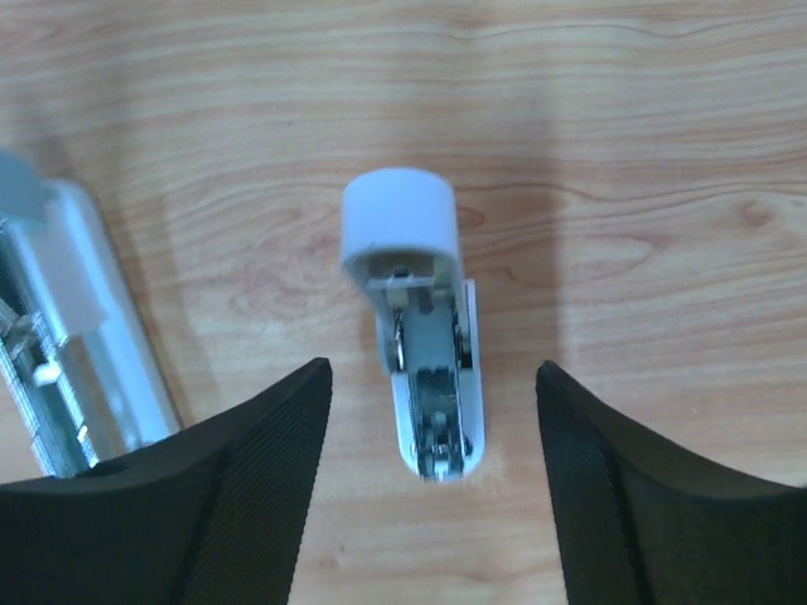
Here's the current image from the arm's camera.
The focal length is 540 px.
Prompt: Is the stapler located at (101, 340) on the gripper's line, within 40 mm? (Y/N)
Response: N

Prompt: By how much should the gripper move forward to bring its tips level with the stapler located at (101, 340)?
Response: 1.0 cm from the fingertips.

